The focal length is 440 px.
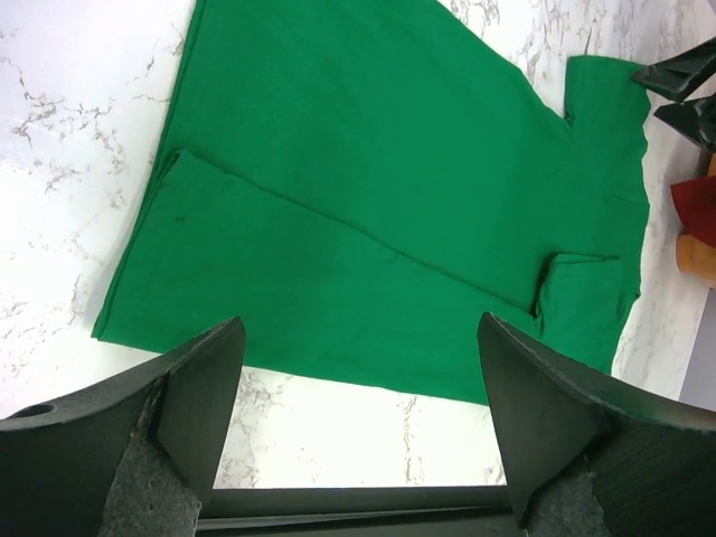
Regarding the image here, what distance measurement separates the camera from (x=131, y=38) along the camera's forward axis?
247mm

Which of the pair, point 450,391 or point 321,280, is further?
point 450,391

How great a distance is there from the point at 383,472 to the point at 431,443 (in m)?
0.06

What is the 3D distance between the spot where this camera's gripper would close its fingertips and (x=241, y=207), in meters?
0.18

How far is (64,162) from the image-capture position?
23.9 centimetres

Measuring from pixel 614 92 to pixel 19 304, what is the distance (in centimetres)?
59.8

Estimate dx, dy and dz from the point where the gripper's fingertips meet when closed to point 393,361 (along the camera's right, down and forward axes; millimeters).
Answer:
(27, 62, 236)

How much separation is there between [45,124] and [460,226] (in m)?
0.32

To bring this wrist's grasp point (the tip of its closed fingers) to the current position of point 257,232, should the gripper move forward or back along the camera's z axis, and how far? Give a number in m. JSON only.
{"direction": "forward", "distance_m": 0.153}

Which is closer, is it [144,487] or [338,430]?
[144,487]

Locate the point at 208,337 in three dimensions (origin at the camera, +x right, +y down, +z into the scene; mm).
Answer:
(-43, 18, 120)

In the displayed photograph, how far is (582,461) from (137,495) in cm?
8.0

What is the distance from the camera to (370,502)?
40.0 cm

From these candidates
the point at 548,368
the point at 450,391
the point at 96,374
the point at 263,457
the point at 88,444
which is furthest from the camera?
the point at 450,391

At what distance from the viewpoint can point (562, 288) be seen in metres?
0.50

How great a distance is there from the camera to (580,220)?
0.51 metres

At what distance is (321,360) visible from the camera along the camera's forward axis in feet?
1.13

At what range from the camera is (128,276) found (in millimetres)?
259

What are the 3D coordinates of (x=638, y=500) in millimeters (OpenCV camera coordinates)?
(40, 34, 63)

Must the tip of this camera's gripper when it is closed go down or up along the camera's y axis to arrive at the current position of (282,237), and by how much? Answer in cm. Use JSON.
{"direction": "up", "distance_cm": 4.2}

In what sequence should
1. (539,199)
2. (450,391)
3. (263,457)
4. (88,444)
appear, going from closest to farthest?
1. (88,444)
2. (263,457)
3. (450,391)
4. (539,199)

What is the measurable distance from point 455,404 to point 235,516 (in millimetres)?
226

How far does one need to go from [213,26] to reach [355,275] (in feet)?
0.64

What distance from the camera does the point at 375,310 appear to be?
1.202 feet

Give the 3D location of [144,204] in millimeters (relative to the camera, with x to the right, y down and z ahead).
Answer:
(-131, -39, 259)

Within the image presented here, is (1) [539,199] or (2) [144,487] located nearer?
(2) [144,487]

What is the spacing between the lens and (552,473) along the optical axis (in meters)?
0.09
